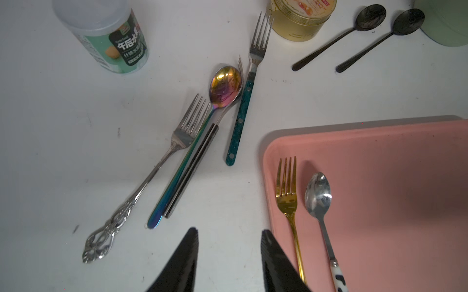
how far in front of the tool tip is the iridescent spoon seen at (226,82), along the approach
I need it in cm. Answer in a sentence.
Ignoring sideways offset, the iridescent spoon seen at (226,82) is ahead of the fingertips along the approach axis by 16.1cm.
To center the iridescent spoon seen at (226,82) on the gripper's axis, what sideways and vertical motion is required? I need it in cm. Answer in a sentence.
The in-plane displacement from the gripper axis to the iridescent spoon seen at (226,82) amounts to 0.6cm left and 5.7cm up.
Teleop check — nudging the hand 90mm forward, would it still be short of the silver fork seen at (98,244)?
no
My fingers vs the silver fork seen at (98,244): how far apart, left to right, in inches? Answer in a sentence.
The lateral shift required before the jaws line up with the silver fork seen at (98,244) is 5.5in left.
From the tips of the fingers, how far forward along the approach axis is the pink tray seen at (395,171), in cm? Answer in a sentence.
The gripper's remaining advance to be level with the pink tray seen at (395,171) is 12.9cm.
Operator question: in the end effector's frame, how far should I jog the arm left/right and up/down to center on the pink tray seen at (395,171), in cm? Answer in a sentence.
To center the pink tray seen at (395,171) on the tool axis, the gripper moves 23.5cm right and 5.3cm down.
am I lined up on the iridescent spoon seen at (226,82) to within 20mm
no
